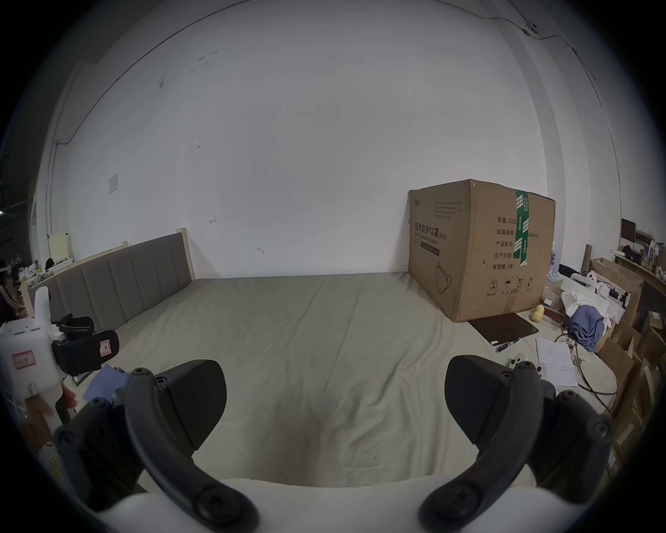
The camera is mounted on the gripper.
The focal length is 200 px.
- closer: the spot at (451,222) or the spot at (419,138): spot at (451,222)
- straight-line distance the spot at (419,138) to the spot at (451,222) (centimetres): 67.4
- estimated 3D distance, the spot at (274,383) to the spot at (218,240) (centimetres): 108.8
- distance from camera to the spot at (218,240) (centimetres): 117.7
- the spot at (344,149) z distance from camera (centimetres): 99.4
